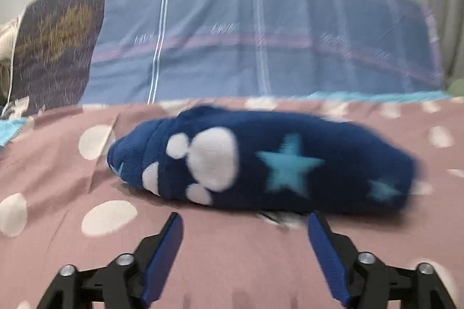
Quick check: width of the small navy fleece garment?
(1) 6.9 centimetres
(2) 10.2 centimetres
(2)
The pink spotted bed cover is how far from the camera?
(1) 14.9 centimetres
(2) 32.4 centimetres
(1)
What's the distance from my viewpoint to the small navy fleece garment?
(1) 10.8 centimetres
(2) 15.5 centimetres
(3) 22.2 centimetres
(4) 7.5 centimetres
(3)
